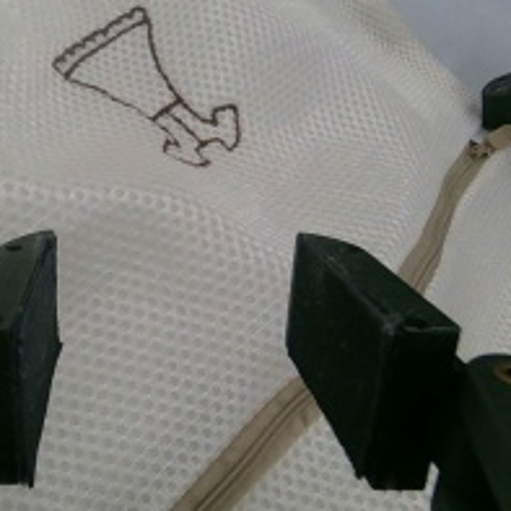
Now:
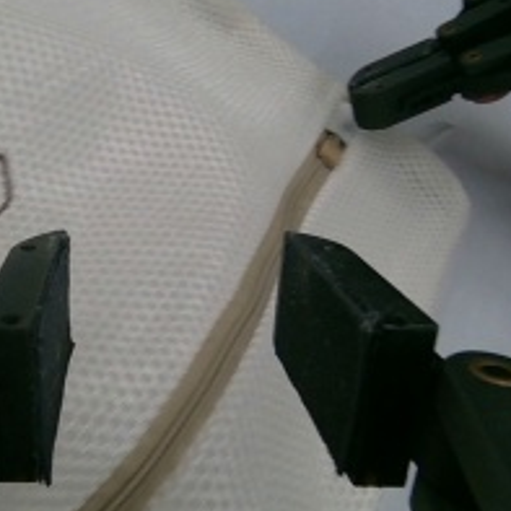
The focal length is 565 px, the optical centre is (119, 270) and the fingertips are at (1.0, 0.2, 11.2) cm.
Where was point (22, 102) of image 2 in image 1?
[253, 67]
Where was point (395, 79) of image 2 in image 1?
out of view
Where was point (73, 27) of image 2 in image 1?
[283, 17]
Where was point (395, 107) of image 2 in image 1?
out of view
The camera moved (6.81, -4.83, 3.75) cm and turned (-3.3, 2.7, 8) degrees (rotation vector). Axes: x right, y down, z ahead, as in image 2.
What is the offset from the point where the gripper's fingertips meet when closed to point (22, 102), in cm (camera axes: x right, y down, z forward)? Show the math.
Match in image 1: (253, 67)
Lens distortion: small
Without the rotation = (253, 67) rotated by (3.3, -2.7, -8) degrees = (196, 16)
Shift in x = 196 − 22 = 174 px
Pixels from centre = 196 − 119 = 77 px
Depth = (focal length × move right − pixels from centre × move ahead) ÷ shift = (565 × 6.81 − 77 × 3.75) ÷ 174 = (3847.65 − 288.75) ÷ 174 = 3558.9 ÷ 174 = 20.5 cm
Right of the camera = (x − centre x) × depth ÷ focal length = (22 − 119) × 20.5 ÷ 565 = -3.5 cm
Down from the camera = (y − centre y) × depth ÷ focal length = (102 − 270) × 20.5 ÷ 565 = -6.1 cm
Offset = (right, down, depth) − fingertips = (-3.5, -6.1, 20.5) − (1.0, 0.2, 11.2) = (-4.5, -6.3, 9.3) cm
Between the fingers? no
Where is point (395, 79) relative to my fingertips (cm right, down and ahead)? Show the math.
Match in image 1: out of view, so can't triangulate
Depth by eye ≈ 24.3 cm
Right of the camera ≈ 12.0 cm
Down from the camera ≈ -8.3 cm
Offset = (right, down, depth) − fingertips = (12.0, -8.3, 24.3) − (1.0, 0.2, 11.2) = (11.0, -8.5, 13.1) cm
Between the fingers? no
